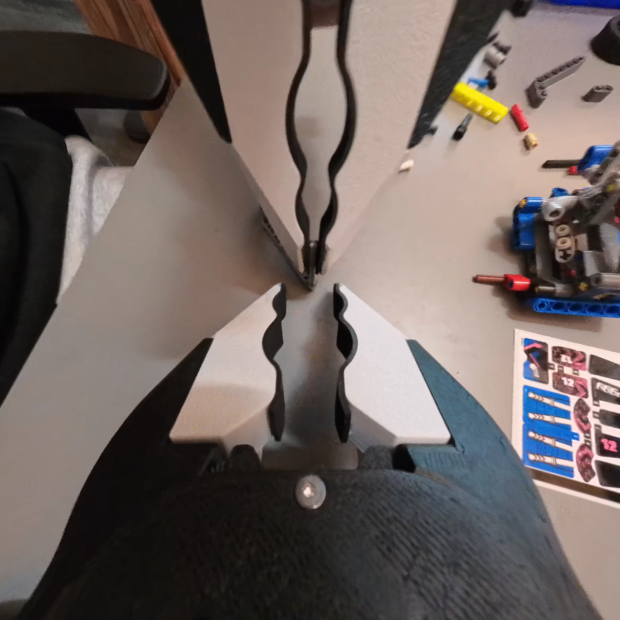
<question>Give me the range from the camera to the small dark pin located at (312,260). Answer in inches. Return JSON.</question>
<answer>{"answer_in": 5.0}</answer>
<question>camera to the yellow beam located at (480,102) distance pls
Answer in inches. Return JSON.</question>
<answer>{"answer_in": 7.9}</answer>
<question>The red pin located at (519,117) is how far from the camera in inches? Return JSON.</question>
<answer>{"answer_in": 7.8}</answer>
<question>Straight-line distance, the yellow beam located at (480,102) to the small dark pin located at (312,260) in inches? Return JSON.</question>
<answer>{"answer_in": 7.9}</answer>
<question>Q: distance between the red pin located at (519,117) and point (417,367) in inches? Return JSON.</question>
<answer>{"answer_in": 9.4}</answer>
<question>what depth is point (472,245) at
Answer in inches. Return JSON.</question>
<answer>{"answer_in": 6.8}</answer>
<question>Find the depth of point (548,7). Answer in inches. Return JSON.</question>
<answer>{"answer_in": 9.8}</answer>
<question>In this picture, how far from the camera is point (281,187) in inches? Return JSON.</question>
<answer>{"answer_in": 3.7}</answer>
